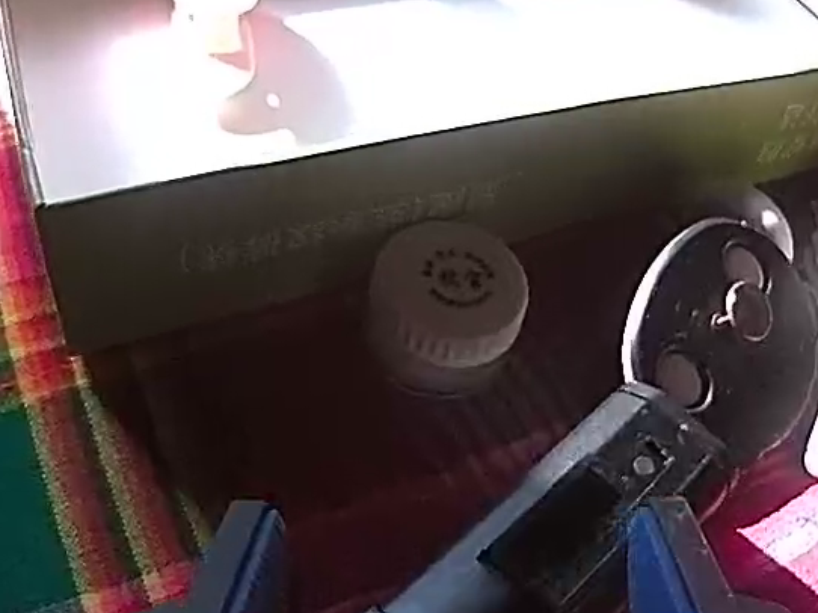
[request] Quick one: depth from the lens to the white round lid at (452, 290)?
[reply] It's 15.6 cm away.
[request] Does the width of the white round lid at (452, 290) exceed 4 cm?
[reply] nope
